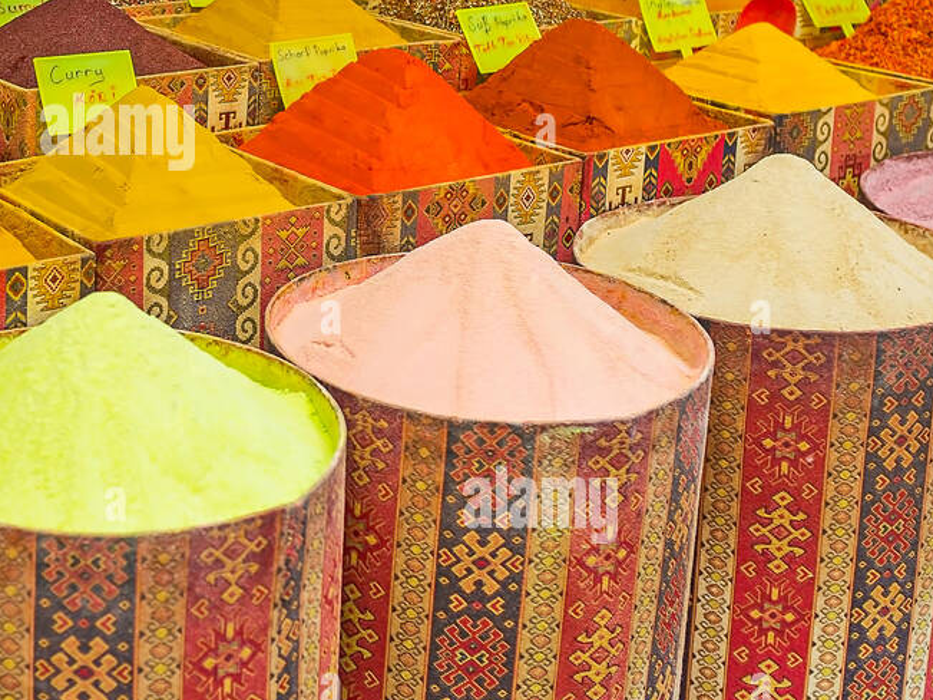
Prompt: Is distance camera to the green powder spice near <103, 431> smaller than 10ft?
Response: Yes.

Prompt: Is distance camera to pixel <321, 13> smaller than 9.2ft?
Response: No.

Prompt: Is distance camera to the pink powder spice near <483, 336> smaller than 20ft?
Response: Yes.

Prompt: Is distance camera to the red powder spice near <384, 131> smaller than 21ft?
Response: Yes.

